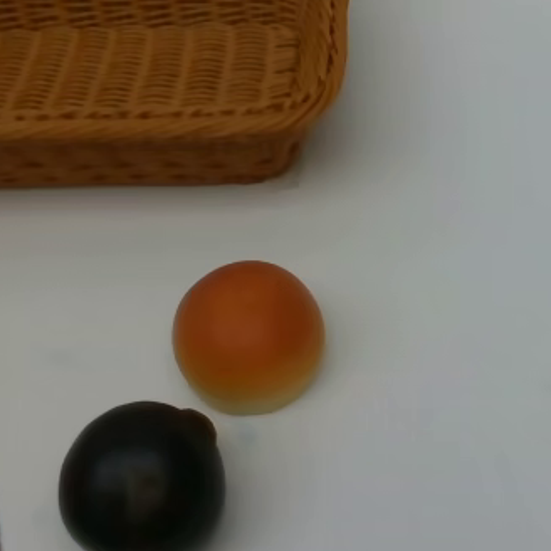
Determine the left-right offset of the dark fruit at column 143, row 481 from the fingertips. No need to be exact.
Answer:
Left: 7 cm
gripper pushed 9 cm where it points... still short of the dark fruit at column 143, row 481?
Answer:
Yes
